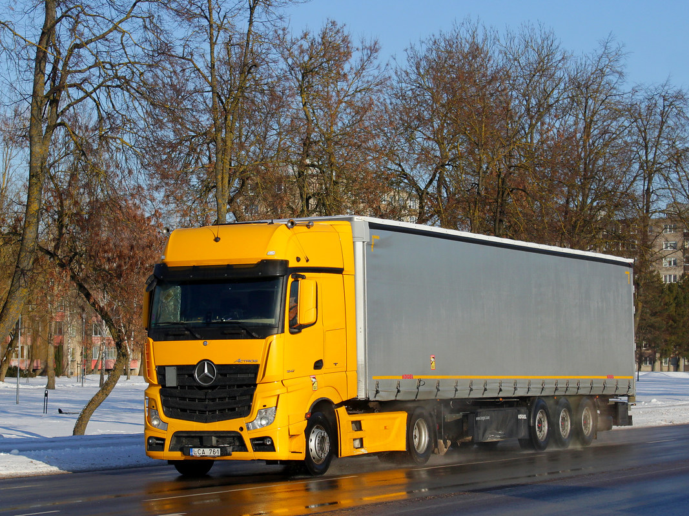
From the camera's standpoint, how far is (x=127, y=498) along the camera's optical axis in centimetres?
1132

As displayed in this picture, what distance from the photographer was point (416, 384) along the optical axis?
1501cm

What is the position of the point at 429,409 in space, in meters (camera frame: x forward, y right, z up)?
(15.60, 1.47, -2.62)

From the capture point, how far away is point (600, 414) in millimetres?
20552

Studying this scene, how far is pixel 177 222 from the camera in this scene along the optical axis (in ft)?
82.1

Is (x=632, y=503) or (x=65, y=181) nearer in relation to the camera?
(x=632, y=503)

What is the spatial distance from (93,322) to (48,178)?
3256cm

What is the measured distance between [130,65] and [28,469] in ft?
29.5

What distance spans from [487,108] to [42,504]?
20.9 m

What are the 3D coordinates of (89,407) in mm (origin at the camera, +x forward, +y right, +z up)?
(24434, -6888, -4054)

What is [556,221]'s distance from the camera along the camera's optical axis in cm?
3139

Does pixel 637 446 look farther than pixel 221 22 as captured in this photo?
No

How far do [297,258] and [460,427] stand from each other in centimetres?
525

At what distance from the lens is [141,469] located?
1554 cm

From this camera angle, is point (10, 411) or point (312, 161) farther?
point (10, 411)

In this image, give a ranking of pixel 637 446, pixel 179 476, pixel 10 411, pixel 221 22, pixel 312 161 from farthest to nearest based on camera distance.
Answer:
pixel 10 411
pixel 312 161
pixel 221 22
pixel 637 446
pixel 179 476

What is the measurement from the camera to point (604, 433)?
2372cm

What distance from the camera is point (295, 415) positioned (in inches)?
501

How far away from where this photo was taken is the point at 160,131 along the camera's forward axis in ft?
65.4

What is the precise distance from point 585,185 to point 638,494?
68.8 ft

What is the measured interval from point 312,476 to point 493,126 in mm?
18135

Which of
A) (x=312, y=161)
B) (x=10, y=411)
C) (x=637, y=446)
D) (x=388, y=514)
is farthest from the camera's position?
(x=10, y=411)

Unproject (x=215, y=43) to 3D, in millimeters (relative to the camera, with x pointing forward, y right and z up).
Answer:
(22349, -3191, 5305)
